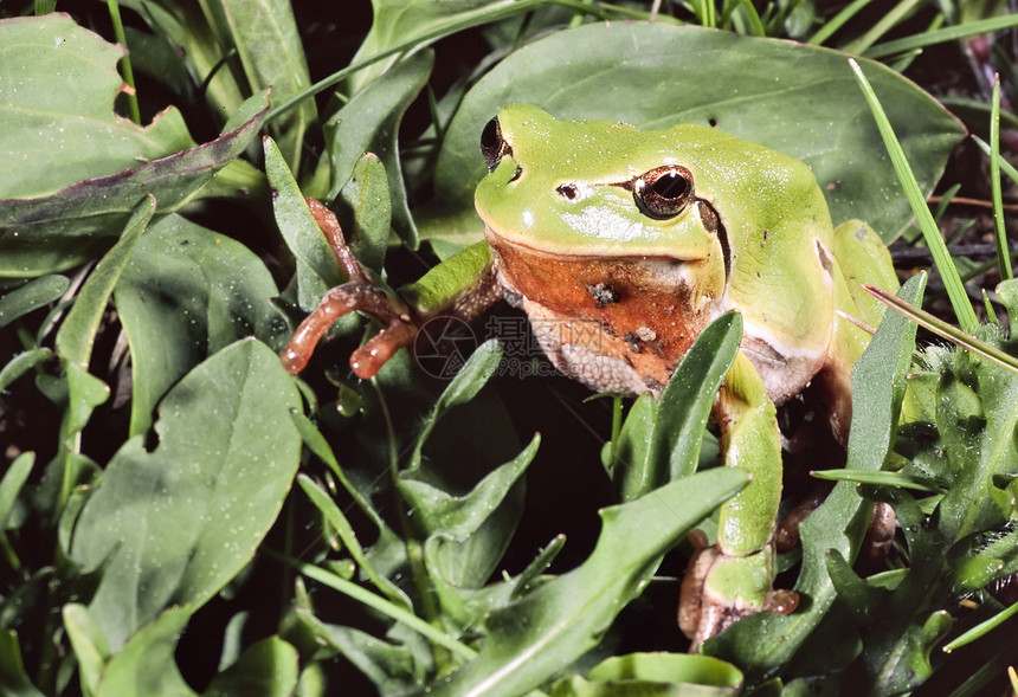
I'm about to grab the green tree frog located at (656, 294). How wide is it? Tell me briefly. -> It's about 1.8 centimetres across.
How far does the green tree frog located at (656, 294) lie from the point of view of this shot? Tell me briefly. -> That's 8.1 centimetres.
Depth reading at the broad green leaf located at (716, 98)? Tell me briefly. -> Depth: 9.1 centimetres.
